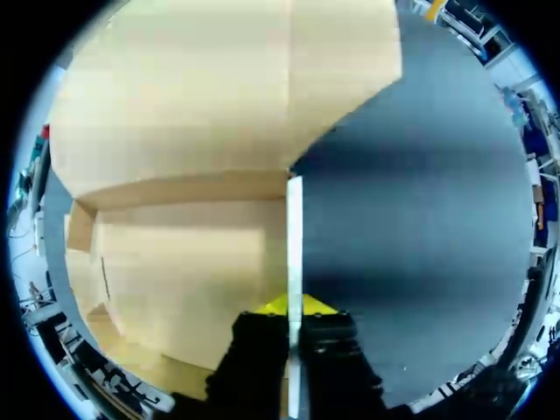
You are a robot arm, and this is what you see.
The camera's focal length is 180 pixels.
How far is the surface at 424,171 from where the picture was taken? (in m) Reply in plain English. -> About 0.106 meters.
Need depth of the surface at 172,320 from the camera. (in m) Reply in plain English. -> About 0.108 meters.
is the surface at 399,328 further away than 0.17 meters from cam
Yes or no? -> no
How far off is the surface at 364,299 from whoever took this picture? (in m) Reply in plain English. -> Roughly 0.107 meters.
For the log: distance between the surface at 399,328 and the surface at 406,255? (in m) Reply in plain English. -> ~0.059 meters
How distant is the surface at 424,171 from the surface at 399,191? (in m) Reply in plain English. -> About 0.031 meters apart.
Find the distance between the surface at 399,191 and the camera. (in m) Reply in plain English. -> About 0.107 meters.
